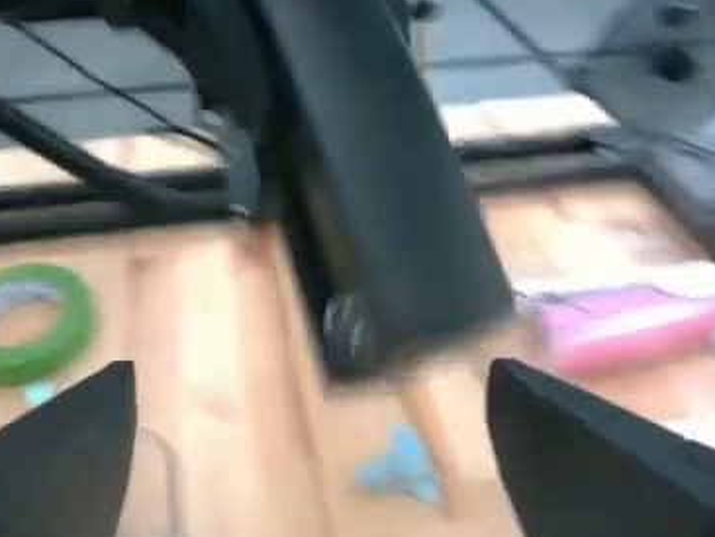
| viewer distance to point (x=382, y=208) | 12 centimeters |
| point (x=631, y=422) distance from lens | 9 centimeters |
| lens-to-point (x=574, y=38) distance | 313 centimeters |
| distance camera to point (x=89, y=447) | 8 centimeters |
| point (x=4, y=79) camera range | 251 centimeters |
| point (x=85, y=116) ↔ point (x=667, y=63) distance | 203 centimeters |
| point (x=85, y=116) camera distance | 234 centimeters |
